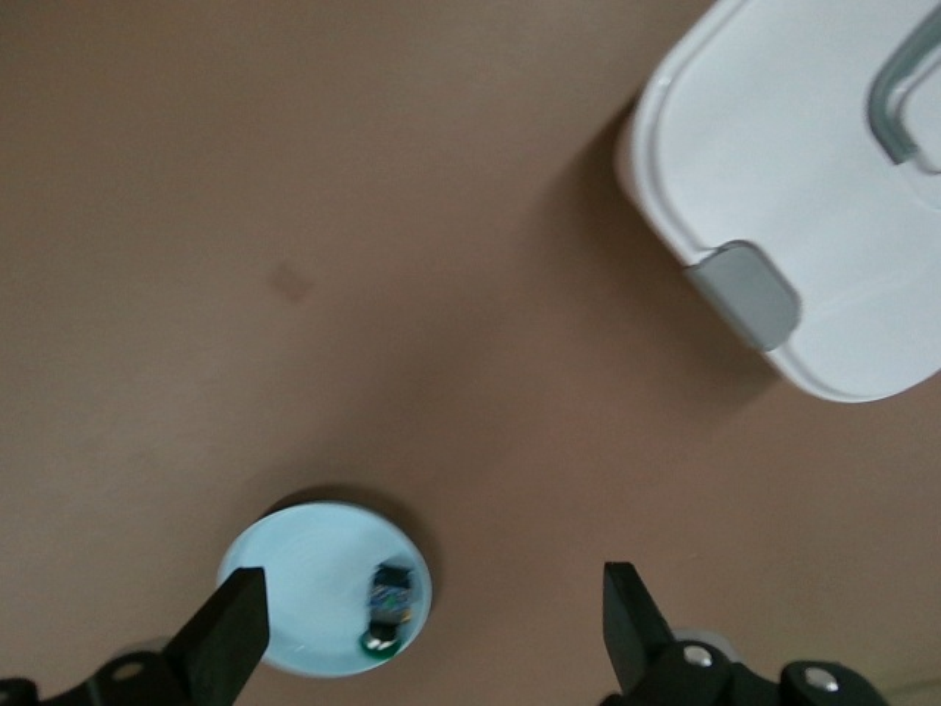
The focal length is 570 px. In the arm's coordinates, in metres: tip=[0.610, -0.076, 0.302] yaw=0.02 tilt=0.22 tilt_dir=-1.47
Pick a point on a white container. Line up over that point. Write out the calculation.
White container: pixel (778, 177)
Spot straight below the gripper: (454, 321)
Offset right in the image ~ 0.169 m
Offset up in the image ~ 0.108 m
Image right, in the arm's axes = (cos(yaw), sin(yaw)) = (cos(0.02), sin(0.02)) = (1.000, 0.020)
Image up, in the arm's axes = (-sin(yaw), cos(yaw)) = (-0.020, 1.000)
Move = offset right * image right + offset up * image up = 0.169 * (1.000, 0.020) + 0.108 * (-0.020, 1.000) = (0.167, 0.111) m
Goal = tip + move = (0.610, -0.076) + (0.167, 0.111) = (0.777, 0.035) m
Length of the move = sqrt(0.167**2 + 0.111**2) = 0.201 m
Lined up before moving (within 0.02 m)? 0.201 >= 0.02, so no
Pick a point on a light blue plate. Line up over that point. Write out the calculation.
Light blue plate: pixel (302, 589)
Spot straight below the gripper: (454, 321)
Offset right in the image ~ -0.149 m
Offset up in the image ~ -0.249 m
Image right, in the arm's axes = (cos(yaw), sin(yaw)) = (cos(0.02), sin(0.02)) = (1.000, 0.020)
Image up, in the arm's axes = (-sin(yaw), cos(yaw)) = (-0.020, 1.000)
Move = offset right * image right + offset up * image up = -0.149 * (1.000, 0.020) + (-0.249) * (-0.020, 1.000) = (-0.144, -0.252) m
Goal = tip + move = (0.610, -0.076) + (-0.144, -0.252) = (0.466, -0.328) m
Length of the move = sqrt((-0.144)**2 + (-0.252)**2) = 0.290 m
Lined up before moving (within 0.02 m)? 0.290 >= 0.02, so no
